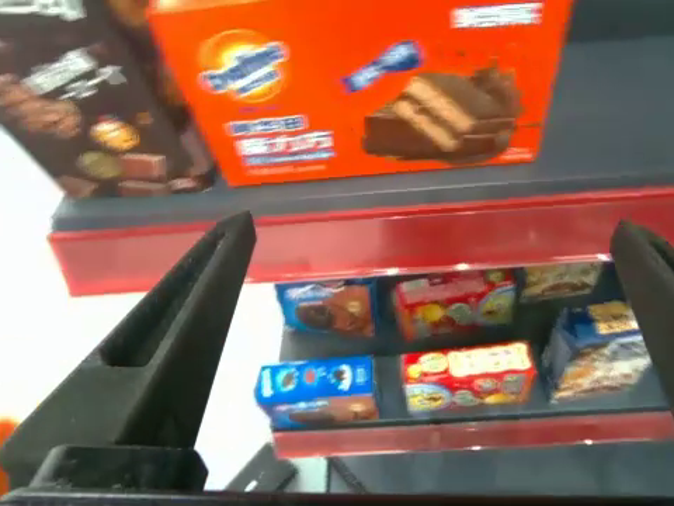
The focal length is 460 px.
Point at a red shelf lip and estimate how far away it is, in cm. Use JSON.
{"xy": [572, 429], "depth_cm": 52.0}
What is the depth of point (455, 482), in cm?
82.6
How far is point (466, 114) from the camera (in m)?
0.205
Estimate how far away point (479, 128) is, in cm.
21.1
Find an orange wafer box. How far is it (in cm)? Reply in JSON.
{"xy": [341, 89], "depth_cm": 19.4}
